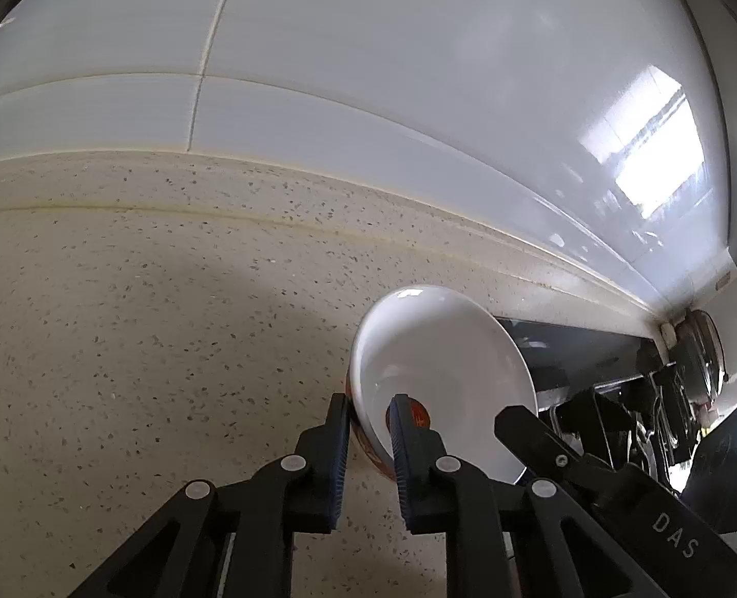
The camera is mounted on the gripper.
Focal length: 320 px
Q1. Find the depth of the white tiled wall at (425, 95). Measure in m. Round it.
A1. Depth: 0.16 m.

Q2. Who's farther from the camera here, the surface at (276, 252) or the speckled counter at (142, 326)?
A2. The surface at (276, 252) is more distant.

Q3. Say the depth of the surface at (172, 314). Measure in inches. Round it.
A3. Roughly 6 in.

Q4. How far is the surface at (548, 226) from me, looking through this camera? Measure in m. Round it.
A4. I'd estimate 0.29 m.

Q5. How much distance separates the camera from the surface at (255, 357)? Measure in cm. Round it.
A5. It's roughly 15 cm from the lens.

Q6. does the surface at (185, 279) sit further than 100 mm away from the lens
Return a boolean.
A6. True

